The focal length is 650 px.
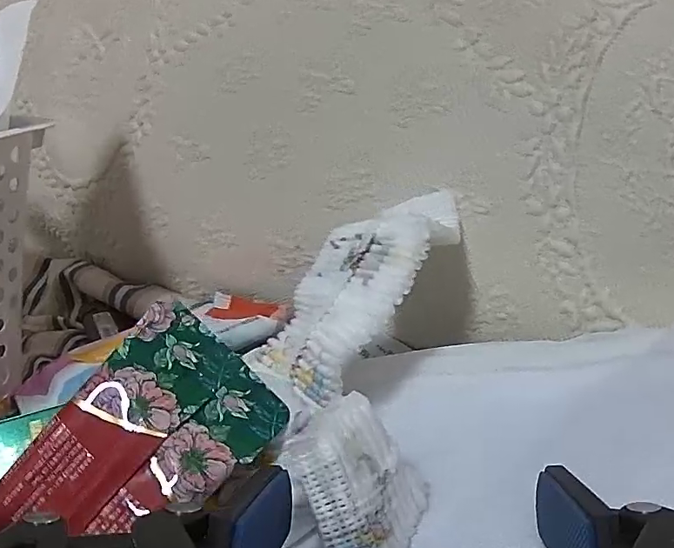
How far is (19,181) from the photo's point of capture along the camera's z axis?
29.7 centimetres

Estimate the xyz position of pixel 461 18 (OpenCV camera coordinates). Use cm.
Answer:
(5.6, -12.3, 29.2)

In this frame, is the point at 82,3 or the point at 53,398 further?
the point at 82,3

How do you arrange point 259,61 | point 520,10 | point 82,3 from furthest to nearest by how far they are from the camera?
point 82,3
point 259,61
point 520,10

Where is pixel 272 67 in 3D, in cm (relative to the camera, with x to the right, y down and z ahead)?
(-3.6, -11.1, 34.0)

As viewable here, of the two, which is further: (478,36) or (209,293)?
(209,293)

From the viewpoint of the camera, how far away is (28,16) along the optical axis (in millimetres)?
296

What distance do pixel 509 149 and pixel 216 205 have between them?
0.558 ft

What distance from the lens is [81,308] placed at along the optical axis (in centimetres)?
41.8

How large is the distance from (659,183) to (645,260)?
0.112 feet

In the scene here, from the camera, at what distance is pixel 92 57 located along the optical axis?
407 millimetres

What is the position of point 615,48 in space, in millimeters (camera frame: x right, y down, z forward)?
(120, -104, 260)

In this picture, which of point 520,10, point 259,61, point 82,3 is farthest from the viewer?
point 82,3

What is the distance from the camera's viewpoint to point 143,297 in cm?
39.3

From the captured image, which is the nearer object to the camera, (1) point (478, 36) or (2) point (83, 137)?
(1) point (478, 36)

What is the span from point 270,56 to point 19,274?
0.18 meters

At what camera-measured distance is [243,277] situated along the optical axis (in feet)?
1.23

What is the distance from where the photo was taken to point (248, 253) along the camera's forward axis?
368 mm

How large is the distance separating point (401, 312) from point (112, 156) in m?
0.22

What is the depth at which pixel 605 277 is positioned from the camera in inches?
10.64

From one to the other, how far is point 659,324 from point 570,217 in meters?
0.06

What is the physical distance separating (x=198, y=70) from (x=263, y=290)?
0.13m

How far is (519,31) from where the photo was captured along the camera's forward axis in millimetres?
280
